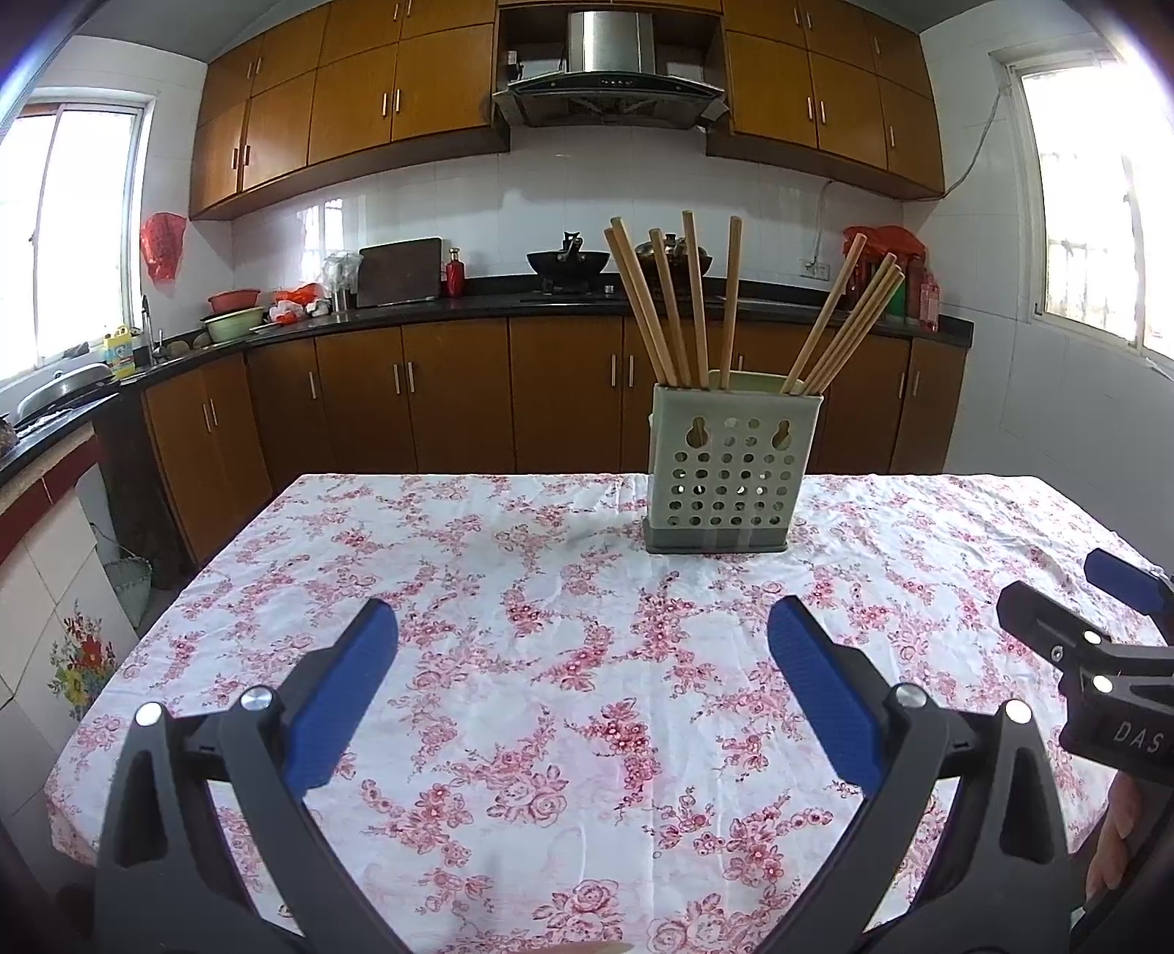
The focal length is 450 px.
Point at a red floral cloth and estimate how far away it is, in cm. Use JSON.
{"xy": [585, 750], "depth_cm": 20.3}
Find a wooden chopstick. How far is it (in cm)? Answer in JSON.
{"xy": [797, 372], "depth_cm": 29.7}
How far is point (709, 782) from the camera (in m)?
0.180
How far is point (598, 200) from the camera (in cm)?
169.2
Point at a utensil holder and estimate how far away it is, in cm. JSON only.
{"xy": [727, 455], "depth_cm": 33.3}
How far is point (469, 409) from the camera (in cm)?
151.2
